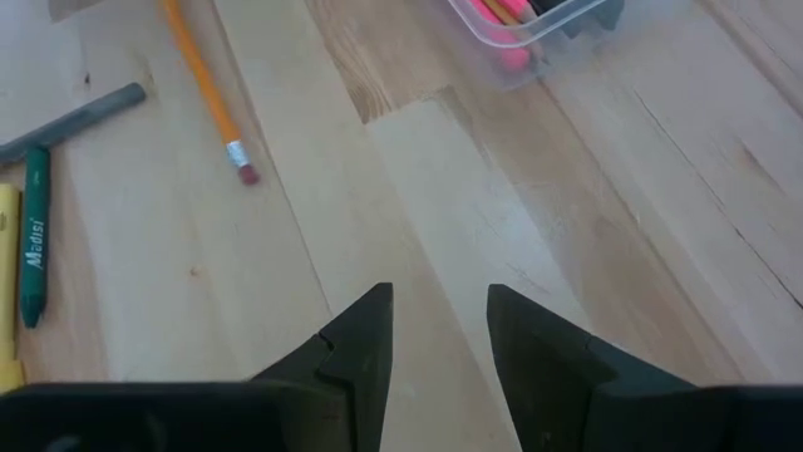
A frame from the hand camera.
Q: Would a gripper entering from the right border of the photo reach the green marker at pixel <35, 232> sooner than one entering from the left border?
A: no
Q: Suppose a toy car drives from the green marker at pixel <35, 232> straight to the photo's left side. Does it have to cross the middle of the photo?
A: no
